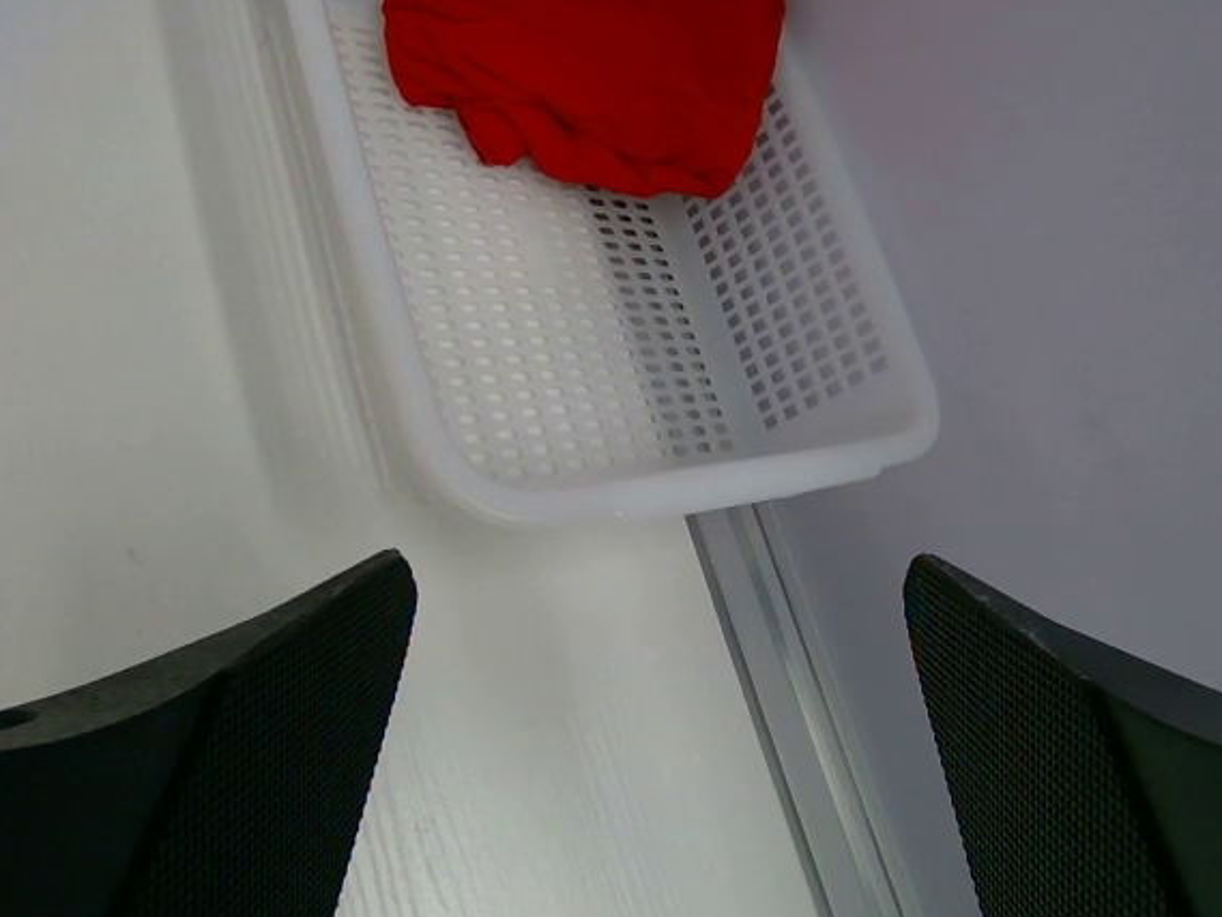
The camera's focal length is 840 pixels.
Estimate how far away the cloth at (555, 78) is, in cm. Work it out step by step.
Physical size ≈ 19.0 cm
Edge pixels: (394, 78), (769, 78)
Apparent size = 769 - 394 = 375 px
Depth = focal length × physical size / apparent size = 840 × 19.0 / 375 = 42.6 cm
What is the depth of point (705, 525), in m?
0.430
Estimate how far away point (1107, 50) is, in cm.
32.9
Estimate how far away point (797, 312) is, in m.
0.442
